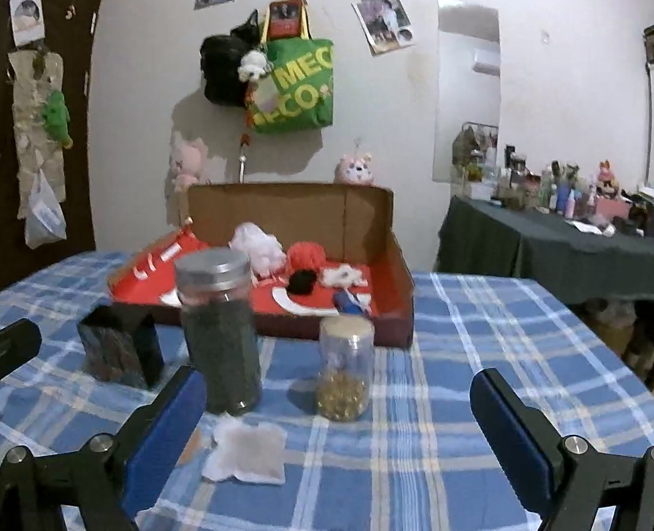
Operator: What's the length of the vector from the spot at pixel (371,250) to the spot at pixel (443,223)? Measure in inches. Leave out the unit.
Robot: 39.6
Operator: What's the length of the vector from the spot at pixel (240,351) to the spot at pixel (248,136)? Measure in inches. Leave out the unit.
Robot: 53.1
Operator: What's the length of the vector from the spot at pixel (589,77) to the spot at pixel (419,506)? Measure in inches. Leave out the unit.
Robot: 76.6
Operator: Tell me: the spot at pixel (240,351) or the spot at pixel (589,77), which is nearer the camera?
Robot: spot at pixel (240,351)
